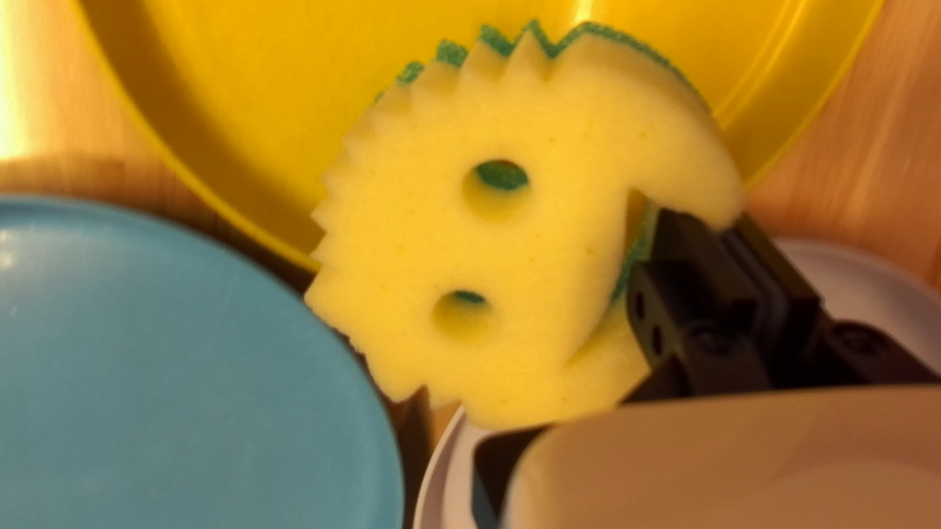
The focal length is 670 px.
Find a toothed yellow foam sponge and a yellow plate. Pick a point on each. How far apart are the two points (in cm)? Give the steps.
Toothed yellow foam sponge: pixel (504, 152), depth ≈ 13.7 cm
Yellow plate: pixel (260, 27), depth ≈ 21.3 cm
Difference in the image plane ≈ 8.8 cm
Depth difference = 21.3 − 13.7 = 7.6 cm
Distance = √(difference in the image plane² + depth difference²) = √(8.8² + 7.6²) = 11.6 cm
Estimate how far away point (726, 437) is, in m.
0.07
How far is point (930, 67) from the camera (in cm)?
24.4
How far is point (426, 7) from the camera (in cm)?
21.6
